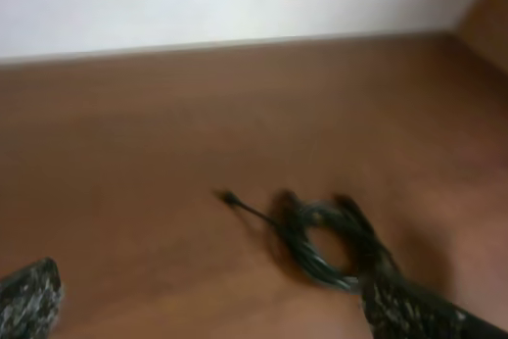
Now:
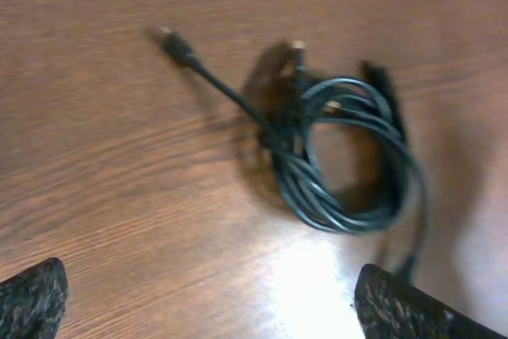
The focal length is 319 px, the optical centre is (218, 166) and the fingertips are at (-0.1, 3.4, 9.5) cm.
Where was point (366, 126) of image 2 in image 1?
[342, 228]
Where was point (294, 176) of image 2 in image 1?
[303, 256]
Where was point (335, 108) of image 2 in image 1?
[321, 220]
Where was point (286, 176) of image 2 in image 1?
[299, 258]
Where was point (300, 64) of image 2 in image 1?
[295, 198]
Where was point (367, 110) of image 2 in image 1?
[341, 217]
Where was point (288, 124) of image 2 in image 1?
[294, 230]
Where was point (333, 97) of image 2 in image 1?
[317, 212]
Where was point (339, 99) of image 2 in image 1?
[321, 213]
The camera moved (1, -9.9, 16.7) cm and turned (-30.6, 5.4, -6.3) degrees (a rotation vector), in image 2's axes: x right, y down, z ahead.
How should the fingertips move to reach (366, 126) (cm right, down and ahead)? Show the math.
In image 1: (342, 228)
Lens distortion: small
Without the rotation = (342, 228) rotated by (30.6, -5.4, 6.3) degrees = (313, 66)
Parallax in y = 66 - 126 = -60 px
Pixels from centre = 66 - 166 = -100 px
Depth = (focal length · move down - pixels from centre · move ahead) / parallax = (319 · (-9.9) - (-100) · 16.7) / (-60) = (-3158.1 - (-1670)) / (-60) = -1488.1 / (-60) = 24.8 cm
Right of the camera = (x - centre x) · depth / focal length = (366 - 218) · 24.8 / 319 = 11.5 cm
Down from the camera = (y - centre y) · depth / focal length = (126 - 166) · 24.8 / 319 = -3.1 cm
From the fingertips = (right, down, depth) - fingertips = (11.5, -3.1, 24.8) - (-0.1, 3.4, 9.5) = (11.6, -6.5, 15.3) cm
Between the fingers? no
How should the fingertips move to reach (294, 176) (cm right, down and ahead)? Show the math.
In image 1: (303, 256)
Lens distortion: small
Without the rotation = (303, 256) rotated by (30.6, -5.4, 6.3) degrees = (270, 89)
Parallax in y = 89 - 176 = -87 px
Pixels from centre = 89 - 166 = -77 px
Depth = (focal length · move down - pixels from centre · move ahead) / parallax = (319 · (-9.9) - (-77) · 16.7) / (-87) = (-3158.1 - (-1285.9)) / (-87) = -1872.2 / (-87) = 21.5 cm
Right of the camera = (x - centre x) · depth / focal length = (294 - 218) · 21.5 / 319 = 5.1 cm
Down from the camera = (y - centre y) · depth / focal length = (176 - 166) · 21.5 / 319 = 0.7 cm
From the fingertips = (right, down, depth) - fingertips = (5.1, 0.7, 21.5) - (-0.1, 3.4, 9.5) = (5.2, -2.7, 12.0) cm
Between the fingers? no
